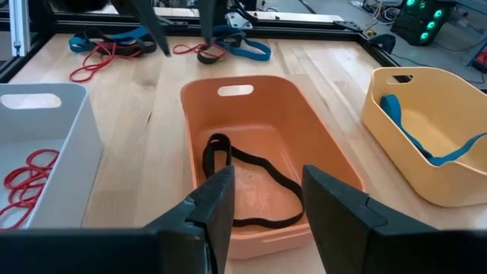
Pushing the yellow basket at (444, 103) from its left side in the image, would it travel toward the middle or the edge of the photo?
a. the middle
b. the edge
b
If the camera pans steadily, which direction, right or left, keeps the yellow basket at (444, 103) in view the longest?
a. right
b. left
a
